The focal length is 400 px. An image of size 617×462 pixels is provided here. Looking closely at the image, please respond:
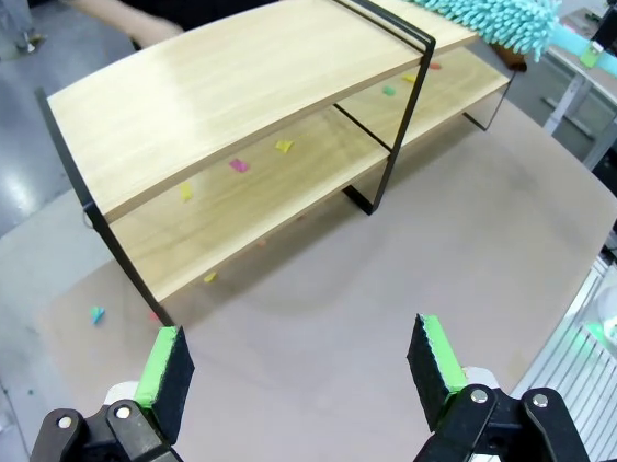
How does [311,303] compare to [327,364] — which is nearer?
[327,364]

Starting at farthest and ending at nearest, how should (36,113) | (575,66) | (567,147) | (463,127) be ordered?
(567,147)
(36,113)
(575,66)
(463,127)

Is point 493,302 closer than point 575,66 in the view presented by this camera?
Yes

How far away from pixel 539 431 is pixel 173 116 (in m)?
0.362

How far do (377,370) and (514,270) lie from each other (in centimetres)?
33.4

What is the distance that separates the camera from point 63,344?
545mm

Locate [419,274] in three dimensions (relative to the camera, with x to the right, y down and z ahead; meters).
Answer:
(0.191, 0.075, 0.667)

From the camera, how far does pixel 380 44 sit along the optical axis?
1.445 ft

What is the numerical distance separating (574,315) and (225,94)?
910 mm

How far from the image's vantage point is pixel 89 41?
240.6 cm

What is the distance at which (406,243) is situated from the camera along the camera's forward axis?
2.290 ft

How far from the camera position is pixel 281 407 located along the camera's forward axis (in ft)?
1.758

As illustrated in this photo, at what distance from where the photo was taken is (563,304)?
65.4cm

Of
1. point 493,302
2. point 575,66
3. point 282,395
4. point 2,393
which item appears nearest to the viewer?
point 282,395

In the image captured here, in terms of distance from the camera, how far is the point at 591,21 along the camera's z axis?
1.725 meters

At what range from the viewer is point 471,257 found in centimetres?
69.3

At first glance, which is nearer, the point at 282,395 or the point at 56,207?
the point at 282,395

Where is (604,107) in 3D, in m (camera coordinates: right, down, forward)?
(2.454, -1.016, 2.534)

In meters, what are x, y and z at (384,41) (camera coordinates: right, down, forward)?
(0.094, -0.233, 0.444)

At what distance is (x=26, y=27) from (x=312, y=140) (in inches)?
117.93

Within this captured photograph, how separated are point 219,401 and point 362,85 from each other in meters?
0.462

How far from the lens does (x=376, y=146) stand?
1.955 ft

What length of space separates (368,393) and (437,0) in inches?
23.34
